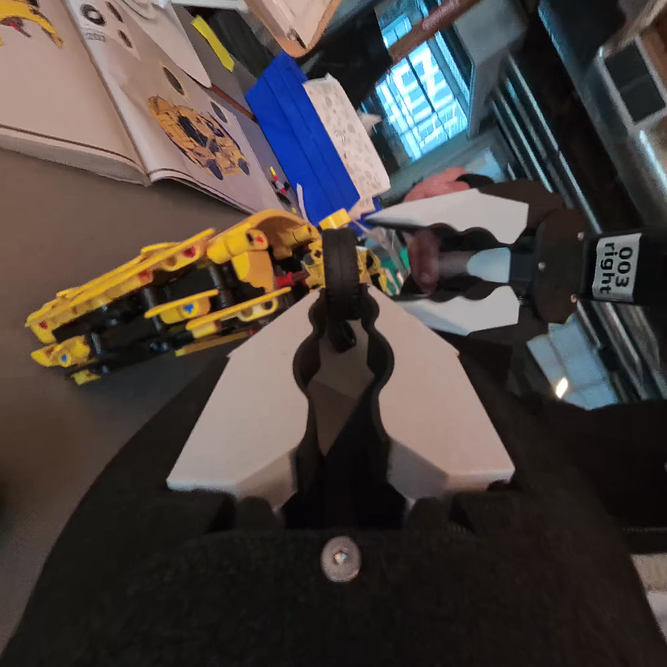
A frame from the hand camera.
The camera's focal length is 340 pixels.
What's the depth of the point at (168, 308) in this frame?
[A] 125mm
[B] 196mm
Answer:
A
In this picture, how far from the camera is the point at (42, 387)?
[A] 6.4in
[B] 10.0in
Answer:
A
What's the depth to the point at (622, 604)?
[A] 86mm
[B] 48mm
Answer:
B
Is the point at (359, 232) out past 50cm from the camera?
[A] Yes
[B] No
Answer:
A
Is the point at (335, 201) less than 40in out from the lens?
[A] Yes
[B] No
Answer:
A
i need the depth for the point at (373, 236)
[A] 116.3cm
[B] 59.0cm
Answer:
A
